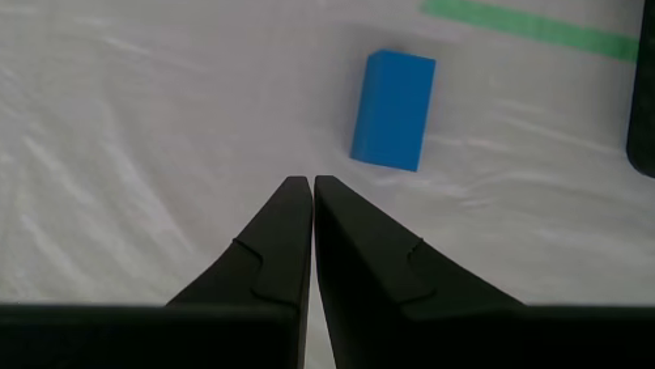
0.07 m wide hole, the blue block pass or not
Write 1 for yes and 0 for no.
1

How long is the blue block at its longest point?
0.079 m.

